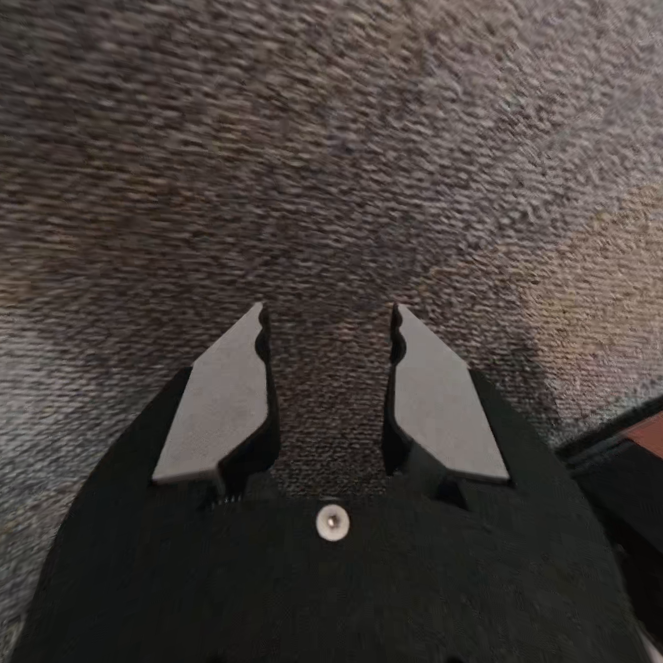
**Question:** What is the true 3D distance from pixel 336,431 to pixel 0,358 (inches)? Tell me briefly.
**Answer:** Pixel 336,431 and pixel 0,358 are 12.0 inches apart.

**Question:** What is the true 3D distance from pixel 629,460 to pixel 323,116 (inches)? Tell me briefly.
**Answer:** Pixel 629,460 and pixel 323,116 are 17.2 inches apart.

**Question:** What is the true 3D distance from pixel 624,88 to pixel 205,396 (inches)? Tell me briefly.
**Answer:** Pixel 624,88 and pixel 205,396 are 14.4 inches apart.

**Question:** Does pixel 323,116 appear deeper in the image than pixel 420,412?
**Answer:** yes

